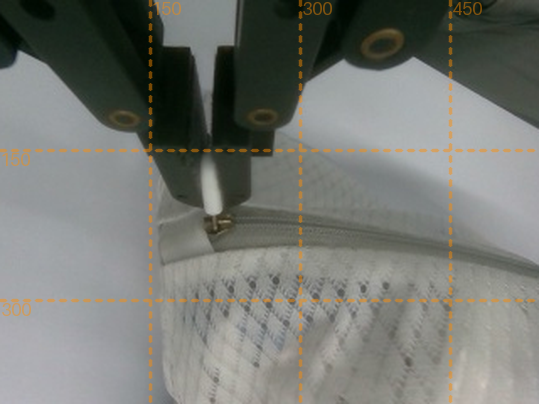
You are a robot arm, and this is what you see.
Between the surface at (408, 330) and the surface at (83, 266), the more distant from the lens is the surface at (83, 266).
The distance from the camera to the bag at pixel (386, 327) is 0.117m.
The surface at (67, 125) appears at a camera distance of 0.152m.
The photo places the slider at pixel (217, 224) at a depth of 0.104m.
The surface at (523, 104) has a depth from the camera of 0.320m.
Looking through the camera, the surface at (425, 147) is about 0.200m away.
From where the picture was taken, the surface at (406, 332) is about 0.117m away.
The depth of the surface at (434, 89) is 0.194m.
